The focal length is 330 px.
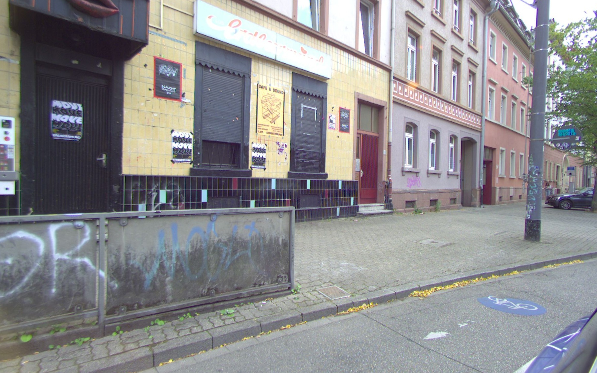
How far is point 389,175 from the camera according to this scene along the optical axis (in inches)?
470

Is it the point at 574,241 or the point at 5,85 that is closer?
the point at 5,85

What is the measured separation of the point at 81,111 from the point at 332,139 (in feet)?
20.8

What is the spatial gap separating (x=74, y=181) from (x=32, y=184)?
614mm

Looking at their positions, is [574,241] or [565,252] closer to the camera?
[565,252]

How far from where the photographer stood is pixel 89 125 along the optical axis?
5.60 m

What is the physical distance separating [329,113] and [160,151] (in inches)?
200

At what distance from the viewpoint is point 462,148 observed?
16.7 m

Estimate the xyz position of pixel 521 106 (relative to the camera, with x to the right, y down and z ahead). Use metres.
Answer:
(16.55, -5.71, 24.44)

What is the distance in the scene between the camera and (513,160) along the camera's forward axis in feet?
78.3

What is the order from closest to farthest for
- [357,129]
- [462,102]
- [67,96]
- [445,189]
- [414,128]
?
[67,96]
[357,129]
[414,128]
[445,189]
[462,102]

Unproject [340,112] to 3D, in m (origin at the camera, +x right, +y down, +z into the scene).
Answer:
(1.26, -2.16, 9.94)

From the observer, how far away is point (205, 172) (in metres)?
6.84

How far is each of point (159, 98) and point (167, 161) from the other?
117cm

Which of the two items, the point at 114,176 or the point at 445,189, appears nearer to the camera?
the point at 114,176

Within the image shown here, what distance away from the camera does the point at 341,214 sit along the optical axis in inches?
390

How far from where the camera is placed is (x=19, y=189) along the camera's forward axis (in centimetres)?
476

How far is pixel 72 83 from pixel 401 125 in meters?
10.5

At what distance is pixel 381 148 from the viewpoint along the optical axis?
11810 mm

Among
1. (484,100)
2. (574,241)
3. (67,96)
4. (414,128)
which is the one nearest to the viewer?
(67,96)

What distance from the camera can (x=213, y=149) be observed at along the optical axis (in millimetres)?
7298

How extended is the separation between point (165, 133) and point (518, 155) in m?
25.7

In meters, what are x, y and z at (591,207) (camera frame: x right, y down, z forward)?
(18.68, 1.30, 21.15)
